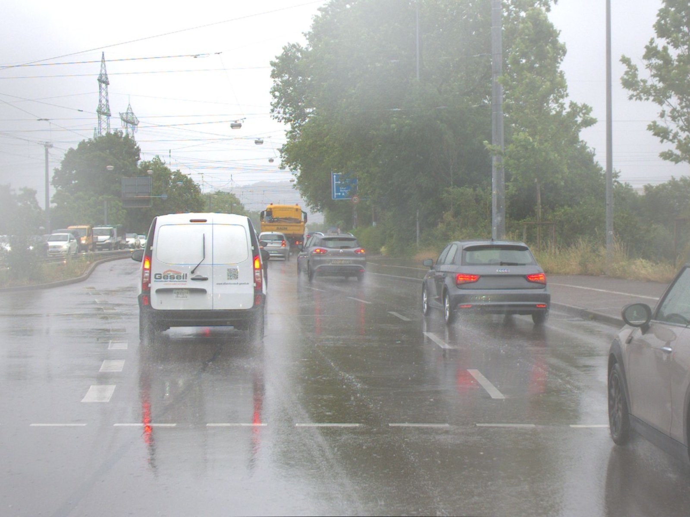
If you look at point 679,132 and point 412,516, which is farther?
point 679,132

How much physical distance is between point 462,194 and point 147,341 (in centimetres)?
3989

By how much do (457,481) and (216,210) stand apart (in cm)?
1099

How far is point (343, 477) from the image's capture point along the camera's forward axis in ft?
30.9

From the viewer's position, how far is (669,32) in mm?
37456

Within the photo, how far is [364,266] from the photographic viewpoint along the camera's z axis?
42924 millimetres

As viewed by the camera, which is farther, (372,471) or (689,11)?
(689,11)

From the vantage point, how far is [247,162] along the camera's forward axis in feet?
64.6

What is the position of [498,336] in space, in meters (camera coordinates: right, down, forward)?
(2.22, 1.12, 21.37)

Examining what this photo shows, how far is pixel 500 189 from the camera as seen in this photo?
5818cm

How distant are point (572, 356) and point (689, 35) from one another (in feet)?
50.5

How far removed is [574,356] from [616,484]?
14022 mm

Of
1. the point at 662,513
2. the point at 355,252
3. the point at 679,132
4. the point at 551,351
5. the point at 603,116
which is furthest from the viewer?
the point at 603,116

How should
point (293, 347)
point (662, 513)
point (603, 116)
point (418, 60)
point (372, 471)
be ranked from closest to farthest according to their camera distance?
point (662, 513) → point (372, 471) → point (293, 347) → point (603, 116) → point (418, 60)

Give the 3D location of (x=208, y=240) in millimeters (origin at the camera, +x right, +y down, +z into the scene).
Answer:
(-1835, -243, 19785)

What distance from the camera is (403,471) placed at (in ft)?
32.0

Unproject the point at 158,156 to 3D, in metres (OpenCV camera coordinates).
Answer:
(-2.48, -1.35, 19.61)

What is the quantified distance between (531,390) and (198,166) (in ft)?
22.5

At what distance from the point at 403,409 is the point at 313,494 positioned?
14.3ft

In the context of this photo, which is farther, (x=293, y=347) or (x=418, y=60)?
(x=418, y=60)

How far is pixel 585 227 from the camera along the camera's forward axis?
192 feet

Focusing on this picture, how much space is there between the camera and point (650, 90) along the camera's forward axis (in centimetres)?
3665

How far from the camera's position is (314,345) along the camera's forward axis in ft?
66.5
